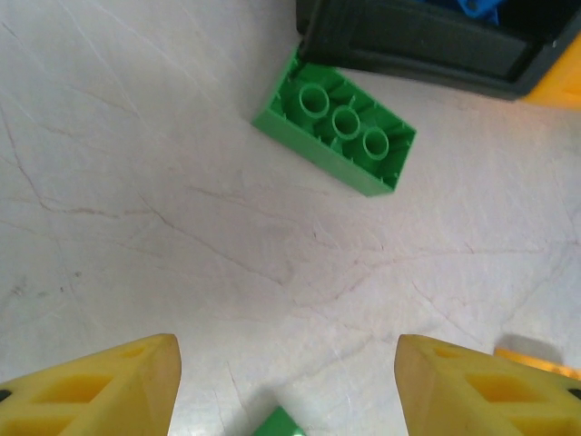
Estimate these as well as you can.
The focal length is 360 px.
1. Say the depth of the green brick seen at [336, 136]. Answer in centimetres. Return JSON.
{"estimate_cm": 14.3}
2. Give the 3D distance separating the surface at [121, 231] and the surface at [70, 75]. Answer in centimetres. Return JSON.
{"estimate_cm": 5.8}
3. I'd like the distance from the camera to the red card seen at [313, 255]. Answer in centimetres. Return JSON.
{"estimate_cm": null}
